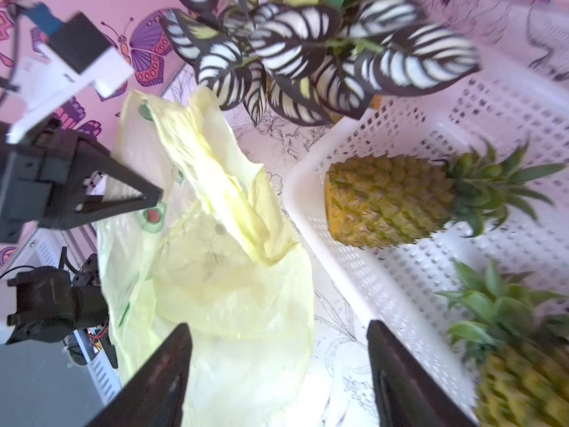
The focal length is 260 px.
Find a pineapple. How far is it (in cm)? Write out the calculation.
Position in the image: (391, 199)
Edges: (325, 206), (524, 185)
Size in the image = sqrt((524 - 325)^2 + (206 - 185)^2) = 200 px
Physical size ≈ 20.7 cm
Distance from the camera = focal length * physical size / size in the image = 260 * 20.7 / 200 = 26.9 cm
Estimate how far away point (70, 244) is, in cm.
56.1
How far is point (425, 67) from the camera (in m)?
0.189
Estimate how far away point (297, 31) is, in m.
0.169
